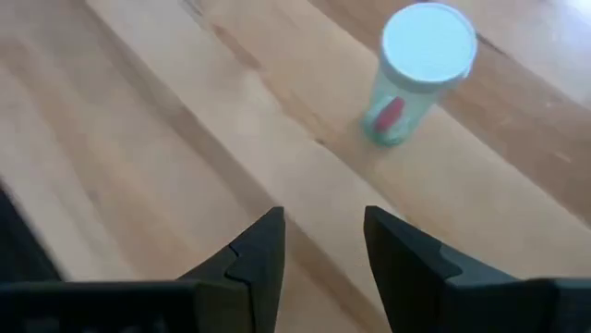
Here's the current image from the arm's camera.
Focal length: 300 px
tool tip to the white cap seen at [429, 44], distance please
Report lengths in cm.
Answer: 6.4 cm
